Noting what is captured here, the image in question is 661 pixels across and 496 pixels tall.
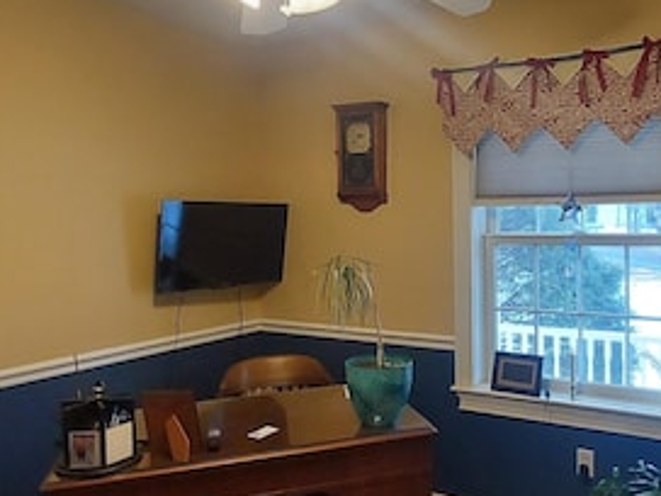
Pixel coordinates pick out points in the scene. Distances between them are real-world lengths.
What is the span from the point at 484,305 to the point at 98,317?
1727 millimetres

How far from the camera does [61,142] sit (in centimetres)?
309

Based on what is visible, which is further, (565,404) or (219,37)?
(219,37)

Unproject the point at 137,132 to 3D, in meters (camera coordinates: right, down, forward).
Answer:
(-0.86, -0.54, 3.36)

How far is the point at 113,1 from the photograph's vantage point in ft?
10.6

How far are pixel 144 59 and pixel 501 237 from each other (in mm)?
1876

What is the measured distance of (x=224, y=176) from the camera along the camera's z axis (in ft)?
12.2

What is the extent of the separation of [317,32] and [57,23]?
116 cm

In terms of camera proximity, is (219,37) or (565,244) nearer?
(565,244)

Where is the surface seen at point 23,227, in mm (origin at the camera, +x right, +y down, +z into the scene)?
(-1187, -87, 2984)

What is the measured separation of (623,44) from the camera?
2562 mm

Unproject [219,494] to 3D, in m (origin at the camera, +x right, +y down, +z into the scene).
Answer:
(-0.31, 0.74, 2.16)

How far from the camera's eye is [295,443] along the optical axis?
2.23 meters

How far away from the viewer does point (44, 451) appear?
10.1 ft

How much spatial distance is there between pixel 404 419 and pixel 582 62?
1.61m

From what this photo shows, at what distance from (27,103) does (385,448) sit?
6.54 feet

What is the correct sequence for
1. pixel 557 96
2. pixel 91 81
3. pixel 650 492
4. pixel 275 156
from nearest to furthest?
pixel 650 492 → pixel 557 96 → pixel 91 81 → pixel 275 156

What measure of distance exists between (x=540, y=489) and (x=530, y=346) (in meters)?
0.63

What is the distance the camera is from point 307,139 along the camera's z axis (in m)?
3.66

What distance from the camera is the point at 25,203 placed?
9.80 ft

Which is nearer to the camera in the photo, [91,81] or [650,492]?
[650,492]

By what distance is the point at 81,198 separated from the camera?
3171 mm

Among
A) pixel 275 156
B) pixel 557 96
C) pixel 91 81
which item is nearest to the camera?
pixel 557 96
